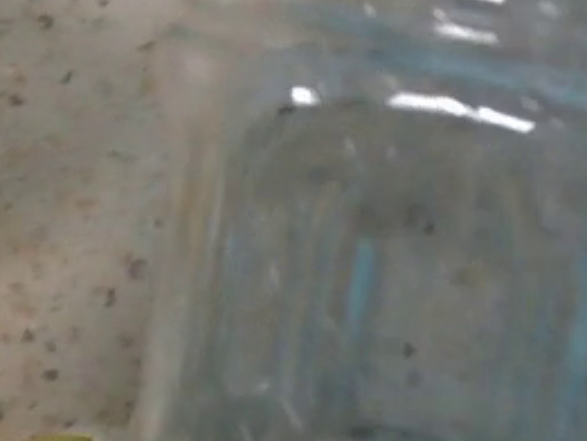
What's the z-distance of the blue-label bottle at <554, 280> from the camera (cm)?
9.7

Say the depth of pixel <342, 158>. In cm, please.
9.9

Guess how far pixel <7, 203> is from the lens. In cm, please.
11.4

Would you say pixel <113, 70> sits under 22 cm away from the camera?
yes

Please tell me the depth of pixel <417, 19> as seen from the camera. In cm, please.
9.5

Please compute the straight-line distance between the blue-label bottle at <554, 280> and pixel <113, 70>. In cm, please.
5.8

